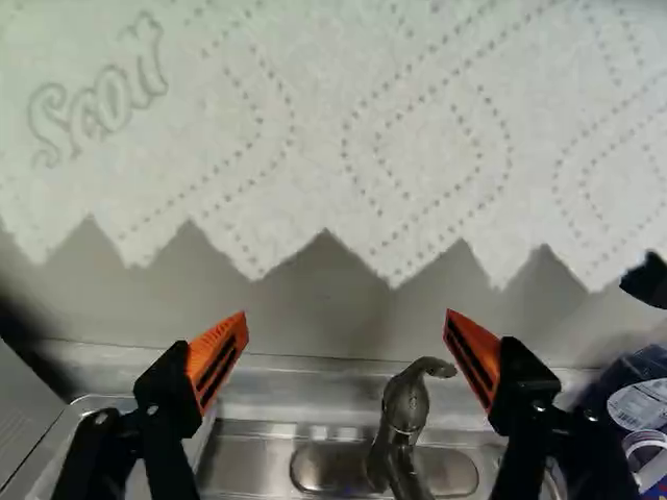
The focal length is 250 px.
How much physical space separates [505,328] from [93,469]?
418mm

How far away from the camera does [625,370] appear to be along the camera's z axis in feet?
1.080

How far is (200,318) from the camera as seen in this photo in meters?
0.350

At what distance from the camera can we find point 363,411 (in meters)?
0.414

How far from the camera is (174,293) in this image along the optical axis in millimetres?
326

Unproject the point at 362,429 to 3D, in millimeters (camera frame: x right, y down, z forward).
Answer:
(29, 268, 395)

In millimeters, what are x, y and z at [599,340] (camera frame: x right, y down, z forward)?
(385, 119, 367)

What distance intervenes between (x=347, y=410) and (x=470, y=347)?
0.345 m

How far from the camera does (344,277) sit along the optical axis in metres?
0.307

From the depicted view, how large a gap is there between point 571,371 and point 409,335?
0.922 ft

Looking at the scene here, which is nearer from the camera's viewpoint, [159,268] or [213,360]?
[213,360]

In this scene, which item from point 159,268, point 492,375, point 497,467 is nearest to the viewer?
point 492,375

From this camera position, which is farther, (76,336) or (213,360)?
(76,336)

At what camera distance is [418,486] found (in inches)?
8.22

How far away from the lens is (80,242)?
0.285 meters

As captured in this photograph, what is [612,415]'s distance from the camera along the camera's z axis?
13.40 inches

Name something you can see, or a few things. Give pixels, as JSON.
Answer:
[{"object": "embossed white paper towel", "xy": [313, 125]}]

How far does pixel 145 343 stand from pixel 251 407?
195 mm
